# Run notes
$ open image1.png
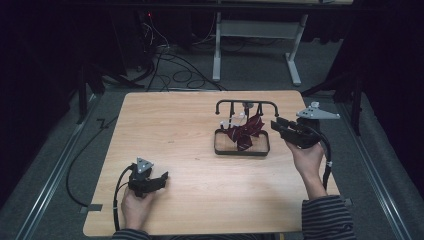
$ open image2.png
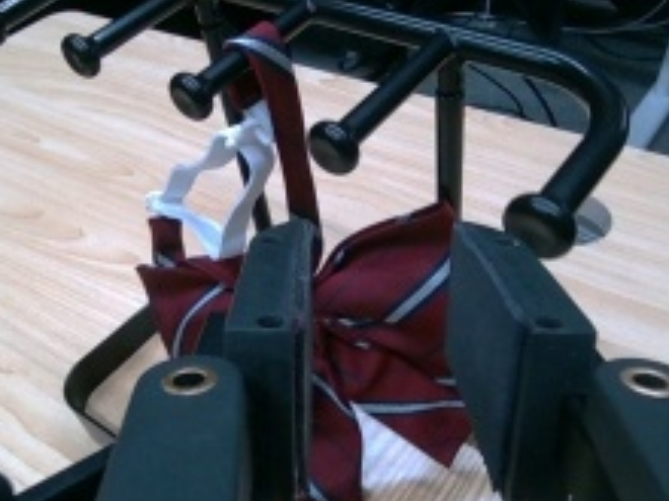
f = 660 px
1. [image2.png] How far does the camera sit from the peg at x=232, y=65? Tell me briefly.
16.7 centimeters from the camera.
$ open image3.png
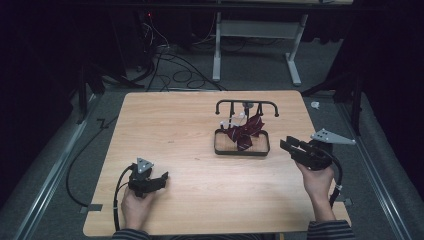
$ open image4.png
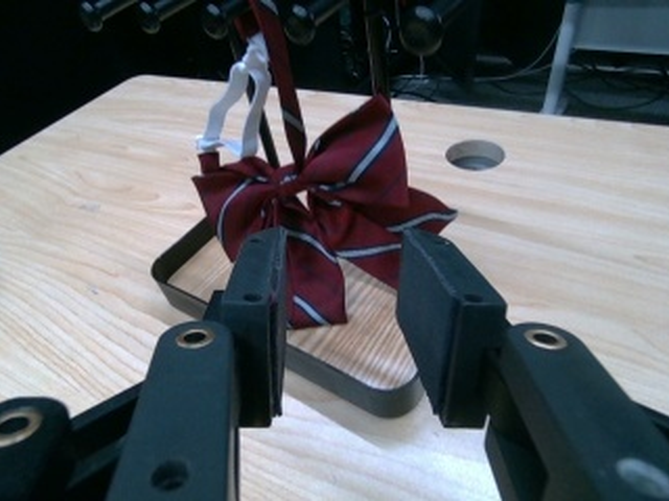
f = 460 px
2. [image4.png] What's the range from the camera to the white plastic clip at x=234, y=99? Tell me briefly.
About 24.3 centimeters from the camera.
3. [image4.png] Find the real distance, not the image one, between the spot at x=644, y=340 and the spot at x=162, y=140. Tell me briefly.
Approximately 48.2 centimeters.
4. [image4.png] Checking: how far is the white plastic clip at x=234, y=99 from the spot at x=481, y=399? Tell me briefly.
Somewhere around 21.2 centimeters.
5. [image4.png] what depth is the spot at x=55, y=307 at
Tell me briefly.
Depth: 33.7 centimeters.
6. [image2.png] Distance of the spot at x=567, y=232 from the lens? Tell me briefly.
11.4 centimeters or so.
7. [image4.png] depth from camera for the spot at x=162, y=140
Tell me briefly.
I'd say 51.2 centimeters.
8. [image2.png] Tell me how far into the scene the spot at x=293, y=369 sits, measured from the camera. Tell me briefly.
Close to 7.5 centimeters.
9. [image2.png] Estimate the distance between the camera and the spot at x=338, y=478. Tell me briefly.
Roughly 25.9 centimeters.
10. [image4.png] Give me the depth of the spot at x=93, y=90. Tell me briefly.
I'd say 110.7 centimeters.
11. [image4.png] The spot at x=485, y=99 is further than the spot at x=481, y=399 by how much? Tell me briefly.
It's 164.6 centimeters farther away.
